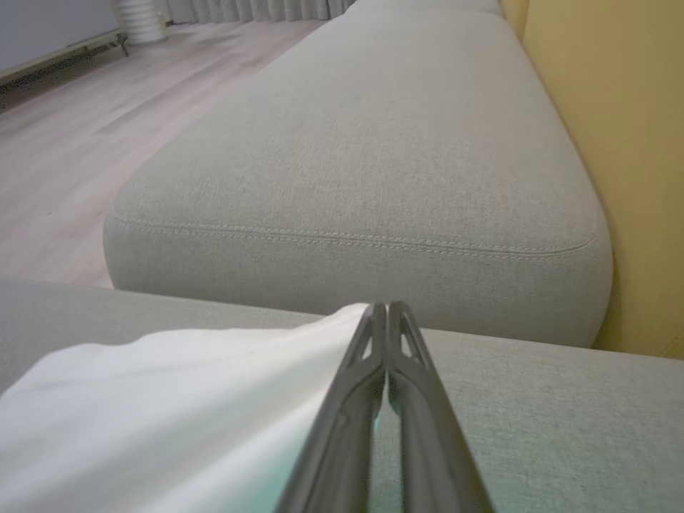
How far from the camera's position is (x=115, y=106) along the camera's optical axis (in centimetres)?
180.0

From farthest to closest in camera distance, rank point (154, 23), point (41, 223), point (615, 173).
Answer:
point (154, 23), point (41, 223), point (615, 173)

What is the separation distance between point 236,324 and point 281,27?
11.046ft

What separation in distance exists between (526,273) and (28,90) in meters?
2.91

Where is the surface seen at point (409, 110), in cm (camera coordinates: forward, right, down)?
(45.5, 8.6, -18.5)

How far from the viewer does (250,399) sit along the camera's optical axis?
0.17 m

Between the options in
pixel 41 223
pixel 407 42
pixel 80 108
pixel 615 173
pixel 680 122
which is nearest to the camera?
pixel 680 122

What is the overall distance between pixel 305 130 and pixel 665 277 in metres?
0.39

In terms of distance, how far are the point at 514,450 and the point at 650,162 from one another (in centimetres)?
31.6

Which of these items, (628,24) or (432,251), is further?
(628,24)

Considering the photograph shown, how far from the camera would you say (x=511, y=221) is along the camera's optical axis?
1.001 ft

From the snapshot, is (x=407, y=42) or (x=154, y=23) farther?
(x=154, y=23)

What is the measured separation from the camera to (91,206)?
111.1 centimetres

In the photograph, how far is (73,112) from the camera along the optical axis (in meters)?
1.81

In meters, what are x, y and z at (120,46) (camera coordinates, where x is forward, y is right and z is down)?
(2.837, -1.618, -1.540)

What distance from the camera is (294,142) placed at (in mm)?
416

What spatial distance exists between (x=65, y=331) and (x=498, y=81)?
0.61 m

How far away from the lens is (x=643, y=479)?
11.9cm

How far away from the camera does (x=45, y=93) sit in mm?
2109

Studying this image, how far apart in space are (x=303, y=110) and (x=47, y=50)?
244.2 cm

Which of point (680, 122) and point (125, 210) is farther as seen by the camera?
point (125, 210)

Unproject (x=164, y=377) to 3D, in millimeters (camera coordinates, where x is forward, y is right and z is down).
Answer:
(188, -92, 63)

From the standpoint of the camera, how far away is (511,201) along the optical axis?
1.039 ft
